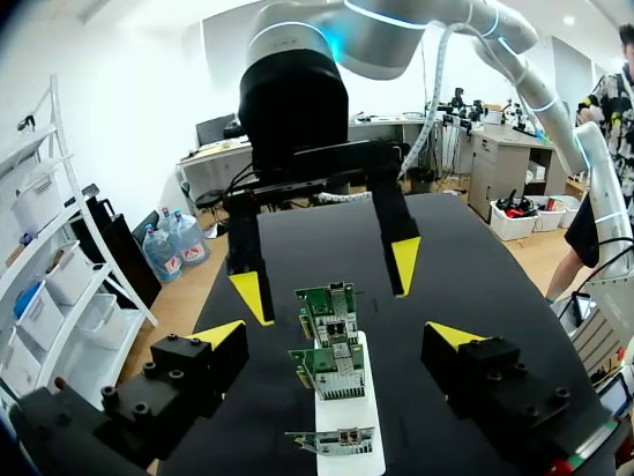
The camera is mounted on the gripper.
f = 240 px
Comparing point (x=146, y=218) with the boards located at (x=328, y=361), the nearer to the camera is the boards located at (x=328, y=361).
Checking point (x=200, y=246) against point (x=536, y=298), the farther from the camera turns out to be point (x=200, y=246).
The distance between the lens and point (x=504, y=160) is 142 centimeters.
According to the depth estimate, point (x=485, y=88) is 212 centimeters from the camera.
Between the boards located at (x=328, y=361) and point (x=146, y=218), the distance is 244 centimeters.
